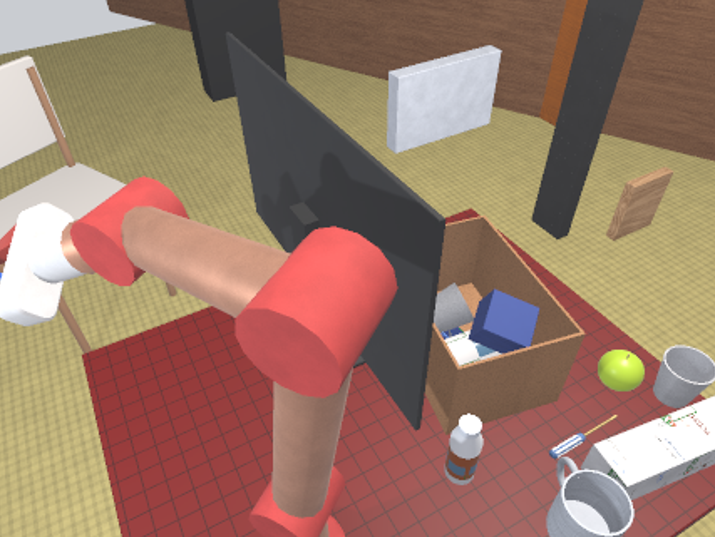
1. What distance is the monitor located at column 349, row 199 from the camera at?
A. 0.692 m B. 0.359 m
A
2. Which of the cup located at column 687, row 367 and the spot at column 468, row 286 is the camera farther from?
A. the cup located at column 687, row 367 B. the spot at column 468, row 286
B
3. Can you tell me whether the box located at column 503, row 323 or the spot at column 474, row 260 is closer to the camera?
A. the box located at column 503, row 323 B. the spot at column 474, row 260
A
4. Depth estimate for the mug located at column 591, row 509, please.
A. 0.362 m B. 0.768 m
B
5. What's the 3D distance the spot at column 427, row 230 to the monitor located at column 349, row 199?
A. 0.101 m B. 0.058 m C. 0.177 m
C
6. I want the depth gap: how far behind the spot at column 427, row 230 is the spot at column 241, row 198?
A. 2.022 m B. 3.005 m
A
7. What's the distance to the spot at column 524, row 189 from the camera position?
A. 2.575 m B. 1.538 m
A
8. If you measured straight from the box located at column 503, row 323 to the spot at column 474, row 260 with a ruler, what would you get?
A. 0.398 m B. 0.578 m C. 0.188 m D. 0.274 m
D
